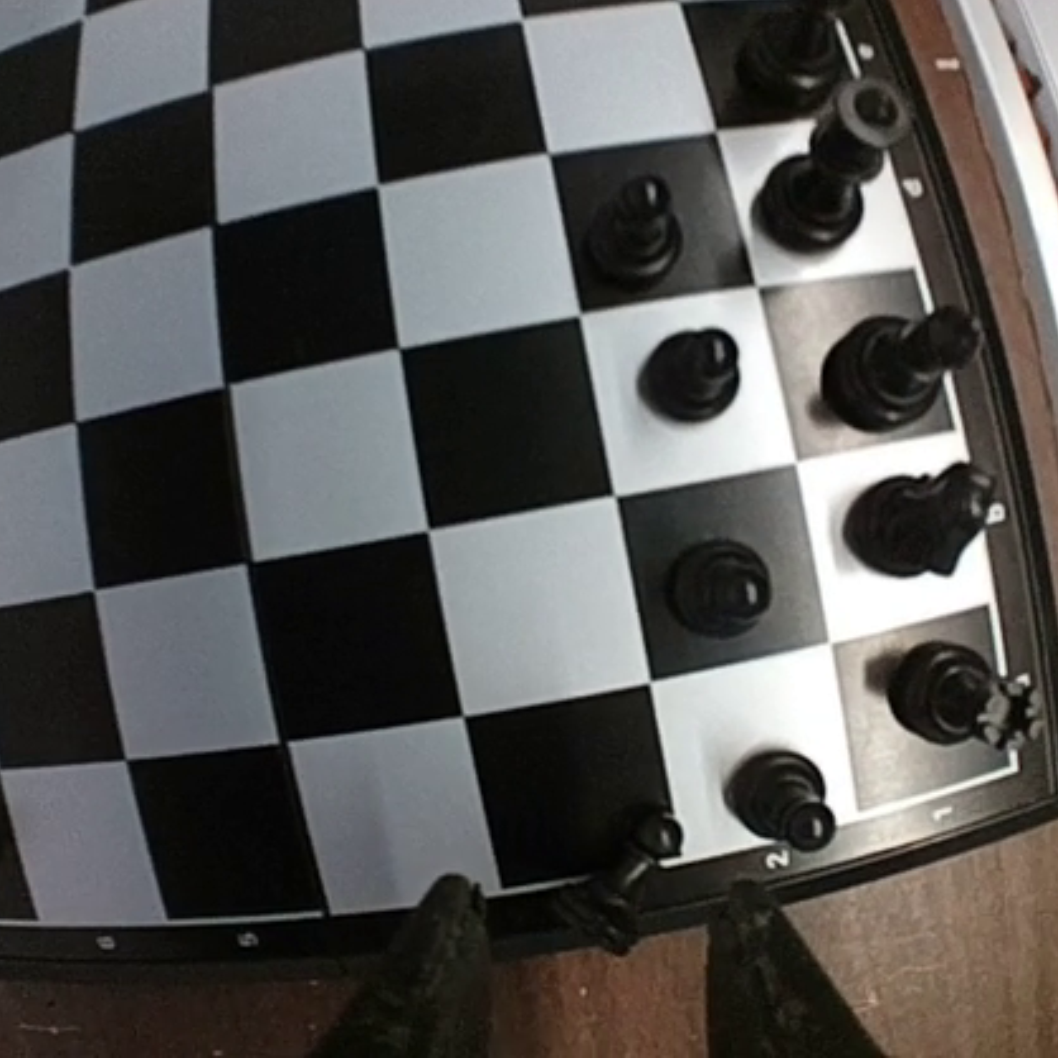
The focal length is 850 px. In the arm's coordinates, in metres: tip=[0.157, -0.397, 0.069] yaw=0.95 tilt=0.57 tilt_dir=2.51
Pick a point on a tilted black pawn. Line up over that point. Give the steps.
Tilted black pawn: at (618, 869)
Where the gripper would land: (599, 827)
Error right in the picture: about 0.003 m
Error up in the picture: about -0.005 m
Picture right, in the arm's axes = (cos(yaw), sin(yaw)) = (cos(0.95), sin(0.95)) = (0.582, 0.813)
Picture up, in the arm's axes = (-sin(yaw), cos(yaw)) = (-0.813, 0.582)
Move = error right * picture right + error up * picture up = 0.003 * (0.582, 0.813) + (-0.005) * (-0.813, 0.582) = (0.006, 0.000) m
Target = tip + move = (0.157, -0.397) + (0.006, 0.000) = (0.163, -0.397) m
Distance to move = sqrt(0.006^2 + 0.000^2) = 0.006 m
Lined up already (within 0.02 m)? 0.006 < 0.02, so yes
